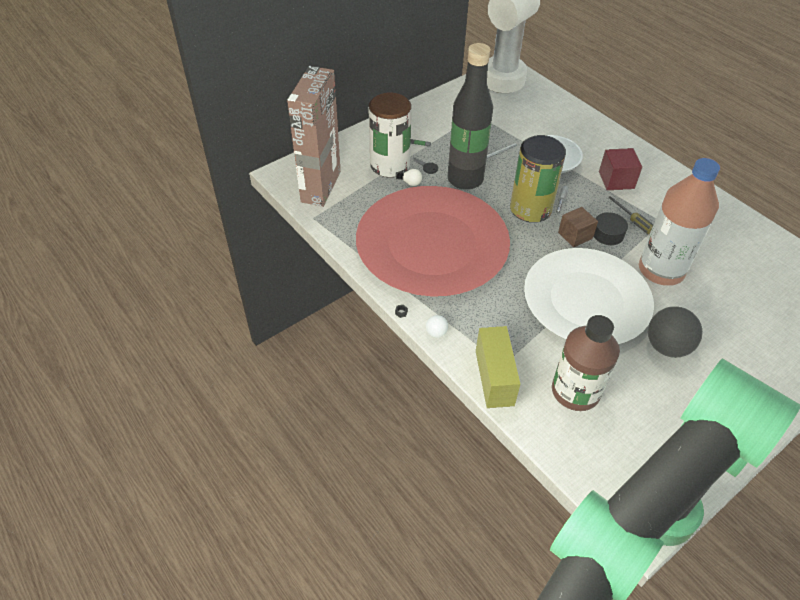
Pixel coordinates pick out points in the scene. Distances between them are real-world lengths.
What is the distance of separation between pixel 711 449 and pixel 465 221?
636mm

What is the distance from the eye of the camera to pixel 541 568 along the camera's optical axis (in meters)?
1.381

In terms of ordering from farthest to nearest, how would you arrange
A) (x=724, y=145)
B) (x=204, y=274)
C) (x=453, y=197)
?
(x=724, y=145)
(x=204, y=274)
(x=453, y=197)

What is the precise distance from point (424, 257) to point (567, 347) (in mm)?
291

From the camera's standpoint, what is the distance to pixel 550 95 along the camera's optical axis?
1312mm

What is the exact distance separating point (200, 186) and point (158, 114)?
15.68 inches

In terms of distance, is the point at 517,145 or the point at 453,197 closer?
the point at 453,197

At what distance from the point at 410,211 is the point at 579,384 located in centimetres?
40.3

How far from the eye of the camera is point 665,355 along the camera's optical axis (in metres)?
0.918

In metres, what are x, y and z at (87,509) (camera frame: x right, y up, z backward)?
(-0.637, -0.427, -1.446)

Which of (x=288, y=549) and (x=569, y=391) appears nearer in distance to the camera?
(x=569, y=391)

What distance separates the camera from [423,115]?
4.160 feet

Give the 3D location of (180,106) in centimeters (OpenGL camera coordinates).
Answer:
(-71.9, 63.4, -232.3)

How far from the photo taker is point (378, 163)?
1138 mm

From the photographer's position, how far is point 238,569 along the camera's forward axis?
137.3 cm

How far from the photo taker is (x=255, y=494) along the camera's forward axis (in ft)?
4.825

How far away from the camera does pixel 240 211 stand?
1399 millimetres
